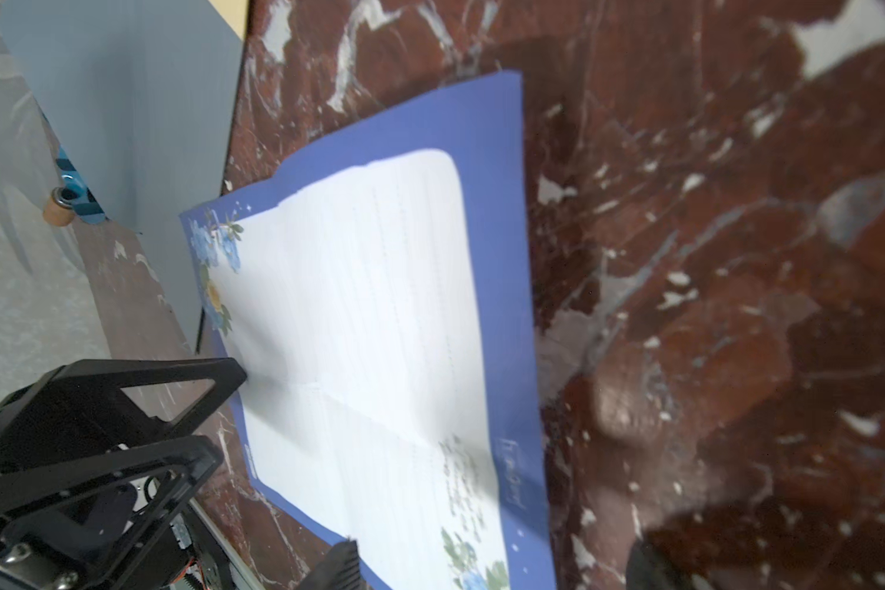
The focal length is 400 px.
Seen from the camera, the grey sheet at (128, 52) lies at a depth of 22.5 cm.
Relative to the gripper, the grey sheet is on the left.
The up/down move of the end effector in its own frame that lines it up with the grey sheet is 12.1 cm up.
